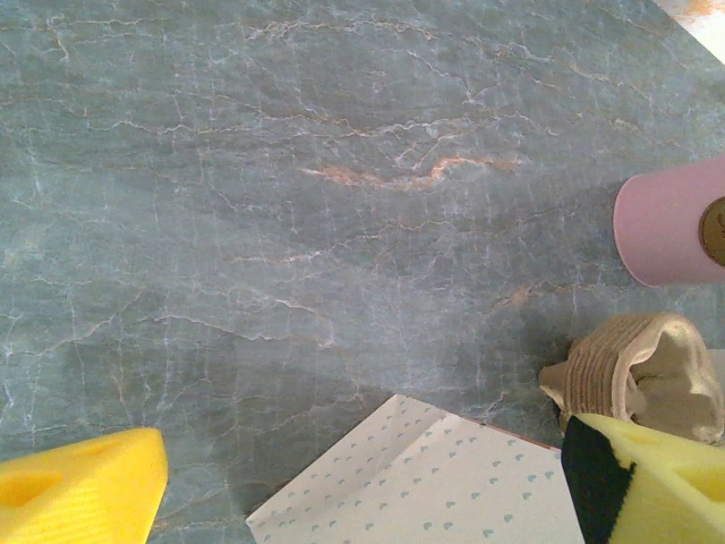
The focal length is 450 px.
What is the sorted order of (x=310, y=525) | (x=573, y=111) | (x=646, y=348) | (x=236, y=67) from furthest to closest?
(x=573, y=111)
(x=646, y=348)
(x=236, y=67)
(x=310, y=525)

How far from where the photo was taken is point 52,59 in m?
0.211

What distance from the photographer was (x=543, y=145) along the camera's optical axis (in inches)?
14.13

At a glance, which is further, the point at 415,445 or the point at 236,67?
the point at 236,67

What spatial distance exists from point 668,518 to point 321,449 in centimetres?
21.5

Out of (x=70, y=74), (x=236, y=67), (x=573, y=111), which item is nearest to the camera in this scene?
(x=70, y=74)

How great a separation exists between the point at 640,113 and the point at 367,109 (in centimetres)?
30.3

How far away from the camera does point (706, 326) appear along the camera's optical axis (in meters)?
0.446

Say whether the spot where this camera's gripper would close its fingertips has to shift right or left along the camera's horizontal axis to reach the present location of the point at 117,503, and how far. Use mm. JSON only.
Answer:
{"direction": "left", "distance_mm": 44}

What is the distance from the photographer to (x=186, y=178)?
0.767ft

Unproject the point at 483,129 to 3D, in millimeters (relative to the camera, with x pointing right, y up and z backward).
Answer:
(94, 107, -331)

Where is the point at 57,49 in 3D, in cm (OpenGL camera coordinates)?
(-14.4, 10.7, -21.2)

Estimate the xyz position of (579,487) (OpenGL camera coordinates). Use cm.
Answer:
(4.4, -4.2, -8.7)

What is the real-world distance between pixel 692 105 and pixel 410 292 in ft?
1.353

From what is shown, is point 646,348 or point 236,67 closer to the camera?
point 236,67

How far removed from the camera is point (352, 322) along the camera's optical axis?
0.271m

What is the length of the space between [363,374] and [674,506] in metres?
0.216

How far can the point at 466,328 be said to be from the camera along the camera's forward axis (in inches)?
12.17

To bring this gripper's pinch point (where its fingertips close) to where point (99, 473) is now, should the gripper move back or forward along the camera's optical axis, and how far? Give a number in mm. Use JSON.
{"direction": "back", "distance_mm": 20}

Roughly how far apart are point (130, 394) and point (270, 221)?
11.4cm

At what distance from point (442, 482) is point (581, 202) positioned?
291 millimetres

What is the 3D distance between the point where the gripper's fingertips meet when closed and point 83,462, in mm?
51

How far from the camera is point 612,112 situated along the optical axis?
40.4cm

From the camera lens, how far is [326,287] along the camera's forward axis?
0.870ft

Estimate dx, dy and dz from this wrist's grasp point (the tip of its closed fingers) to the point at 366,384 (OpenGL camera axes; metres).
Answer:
(0.005, -0.033, -0.178)

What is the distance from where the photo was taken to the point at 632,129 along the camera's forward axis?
41.7cm

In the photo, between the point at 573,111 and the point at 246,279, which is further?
the point at 573,111
